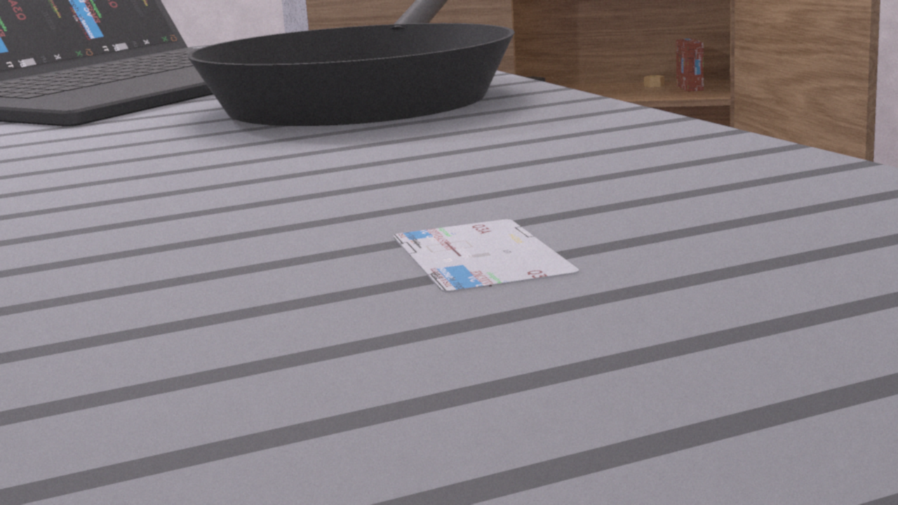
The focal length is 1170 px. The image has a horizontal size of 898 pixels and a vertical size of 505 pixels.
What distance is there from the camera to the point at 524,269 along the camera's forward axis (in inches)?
17.57

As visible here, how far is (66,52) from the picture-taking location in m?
1.107

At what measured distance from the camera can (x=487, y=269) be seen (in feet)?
1.474

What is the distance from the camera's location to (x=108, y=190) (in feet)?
2.077

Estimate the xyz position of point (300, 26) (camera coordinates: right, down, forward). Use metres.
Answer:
(-0.379, -0.578, 2.982)

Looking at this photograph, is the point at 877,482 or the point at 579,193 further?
the point at 579,193

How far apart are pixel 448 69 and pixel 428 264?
345 millimetres

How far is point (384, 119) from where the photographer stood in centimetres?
78.4

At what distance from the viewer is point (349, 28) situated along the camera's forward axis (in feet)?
3.193

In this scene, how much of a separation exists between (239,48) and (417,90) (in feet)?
0.700

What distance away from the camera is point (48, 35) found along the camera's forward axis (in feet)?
3.615

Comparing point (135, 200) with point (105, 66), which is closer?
point (135, 200)

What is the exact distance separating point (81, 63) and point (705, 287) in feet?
2.789

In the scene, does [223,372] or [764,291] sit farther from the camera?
[764,291]

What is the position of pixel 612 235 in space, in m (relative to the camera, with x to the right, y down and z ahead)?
(0.068, -0.007, 0.487)

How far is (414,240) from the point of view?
49.6 centimetres

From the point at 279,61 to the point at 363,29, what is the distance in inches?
3.06

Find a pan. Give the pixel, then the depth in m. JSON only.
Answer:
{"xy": [355, 80], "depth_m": 0.758}
